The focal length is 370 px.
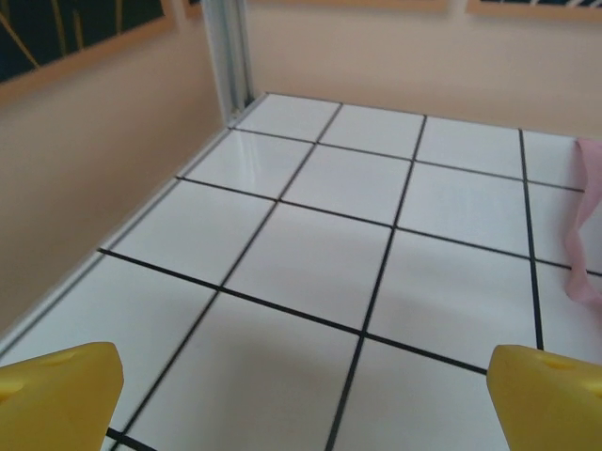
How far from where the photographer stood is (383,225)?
0.967ft

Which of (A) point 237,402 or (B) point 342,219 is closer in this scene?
(A) point 237,402

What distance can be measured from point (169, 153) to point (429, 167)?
0.878ft

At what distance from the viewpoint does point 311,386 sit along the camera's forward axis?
203mm

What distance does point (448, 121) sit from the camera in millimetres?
414

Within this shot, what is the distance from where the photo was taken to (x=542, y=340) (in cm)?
21.8

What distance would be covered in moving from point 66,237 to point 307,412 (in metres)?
0.228

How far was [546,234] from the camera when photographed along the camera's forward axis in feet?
0.925

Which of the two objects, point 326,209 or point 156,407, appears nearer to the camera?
point 156,407

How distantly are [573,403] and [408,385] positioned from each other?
5.72 inches

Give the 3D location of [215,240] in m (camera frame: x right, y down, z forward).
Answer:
(-0.064, 0.010, 0.288)

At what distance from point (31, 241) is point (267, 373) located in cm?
19.7

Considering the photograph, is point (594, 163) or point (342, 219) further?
point (594, 163)

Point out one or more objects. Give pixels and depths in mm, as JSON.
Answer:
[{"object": "pink strap", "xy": [577, 246], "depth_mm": 268}]

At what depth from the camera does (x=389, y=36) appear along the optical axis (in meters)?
0.404

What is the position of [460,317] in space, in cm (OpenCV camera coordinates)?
(10.1, 5.6, 23.2)

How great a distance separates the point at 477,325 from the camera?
0.745ft

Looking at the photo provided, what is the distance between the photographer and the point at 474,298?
0.242 m
